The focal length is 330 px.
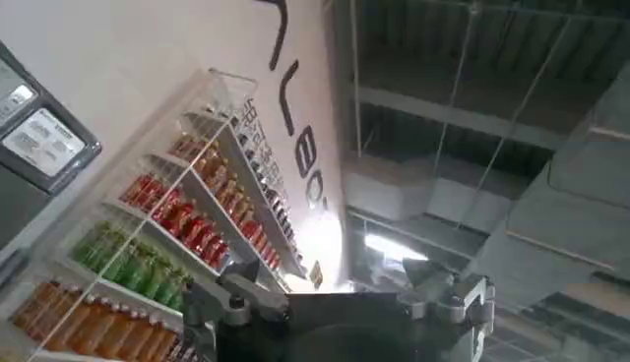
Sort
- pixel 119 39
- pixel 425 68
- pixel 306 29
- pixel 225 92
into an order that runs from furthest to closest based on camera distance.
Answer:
pixel 425 68, pixel 306 29, pixel 225 92, pixel 119 39

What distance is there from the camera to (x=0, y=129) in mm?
490

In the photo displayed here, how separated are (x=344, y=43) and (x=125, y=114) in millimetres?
2784

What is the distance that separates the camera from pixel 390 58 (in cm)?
419.5

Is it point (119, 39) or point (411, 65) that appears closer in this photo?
point (119, 39)

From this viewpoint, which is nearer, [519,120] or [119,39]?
[119,39]

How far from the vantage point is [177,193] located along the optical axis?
1778 millimetres

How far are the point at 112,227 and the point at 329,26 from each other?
2.73 m

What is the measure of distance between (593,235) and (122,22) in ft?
15.35

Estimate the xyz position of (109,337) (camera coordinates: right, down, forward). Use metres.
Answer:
(-1.028, 0.739, 1.584)

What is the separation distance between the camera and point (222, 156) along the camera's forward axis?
1.94 meters

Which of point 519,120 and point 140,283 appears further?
point 519,120

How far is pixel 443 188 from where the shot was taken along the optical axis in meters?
4.93

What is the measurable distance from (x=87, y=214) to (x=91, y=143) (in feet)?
3.70

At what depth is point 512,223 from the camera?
422.3 cm

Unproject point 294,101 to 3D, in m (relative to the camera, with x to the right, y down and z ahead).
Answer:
(-0.230, -0.816, 3.113)

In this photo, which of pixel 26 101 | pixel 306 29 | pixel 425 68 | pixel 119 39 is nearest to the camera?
pixel 26 101

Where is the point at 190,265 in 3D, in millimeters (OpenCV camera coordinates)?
(-823, 497, 2082)

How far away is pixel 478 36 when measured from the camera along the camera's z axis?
3464 millimetres

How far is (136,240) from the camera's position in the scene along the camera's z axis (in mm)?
1648

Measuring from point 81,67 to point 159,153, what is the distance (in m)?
0.49

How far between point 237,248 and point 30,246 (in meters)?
1.37

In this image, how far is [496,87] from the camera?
3.62 metres
